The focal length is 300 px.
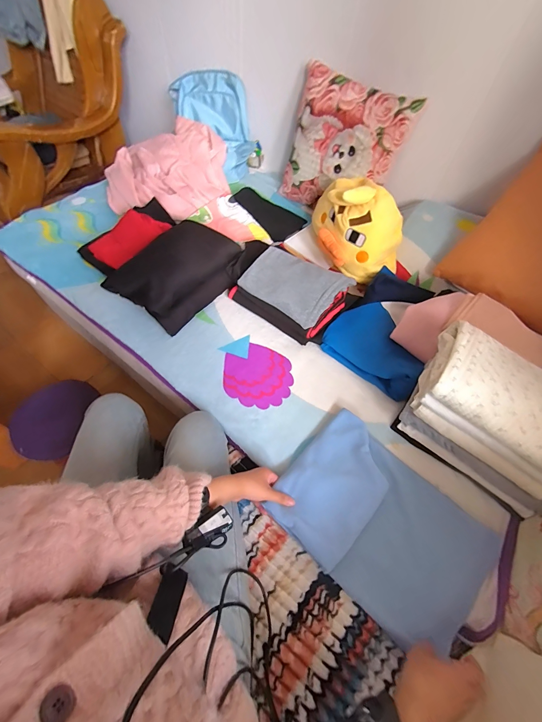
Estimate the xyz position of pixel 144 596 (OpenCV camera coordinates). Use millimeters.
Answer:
(-156, 290, 370)

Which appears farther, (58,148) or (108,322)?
(58,148)

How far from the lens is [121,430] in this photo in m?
0.584

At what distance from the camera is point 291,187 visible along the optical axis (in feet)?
3.465

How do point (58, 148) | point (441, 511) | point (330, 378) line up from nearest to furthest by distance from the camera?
point (441, 511) < point (330, 378) < point (58, 148)

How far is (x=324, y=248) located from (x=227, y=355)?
41.2 centimetres

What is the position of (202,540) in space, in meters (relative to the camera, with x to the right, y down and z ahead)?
(-0.093, 0.245, 0.409)

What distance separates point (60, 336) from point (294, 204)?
1069 millimetres

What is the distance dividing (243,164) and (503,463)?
121.1 centimetres

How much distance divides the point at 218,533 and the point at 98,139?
1.736m

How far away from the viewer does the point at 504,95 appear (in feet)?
2.459

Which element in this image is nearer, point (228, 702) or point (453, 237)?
point (228, 702)

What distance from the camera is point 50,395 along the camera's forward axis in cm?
91.1

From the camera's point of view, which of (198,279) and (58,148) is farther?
(58,148)

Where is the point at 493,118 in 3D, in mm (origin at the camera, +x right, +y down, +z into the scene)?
(582, -634, 785)

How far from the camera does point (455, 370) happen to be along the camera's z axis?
0.498 metres

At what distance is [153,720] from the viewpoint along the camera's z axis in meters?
0.216

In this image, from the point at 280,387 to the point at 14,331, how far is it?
1286 millimetres

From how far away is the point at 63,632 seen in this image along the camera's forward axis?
248 mm

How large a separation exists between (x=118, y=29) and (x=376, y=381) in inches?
62.24

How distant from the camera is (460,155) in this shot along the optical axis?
2.822 feet

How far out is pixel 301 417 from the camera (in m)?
0.661

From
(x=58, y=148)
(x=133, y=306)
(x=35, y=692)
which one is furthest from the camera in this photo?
(x=58, y=148)
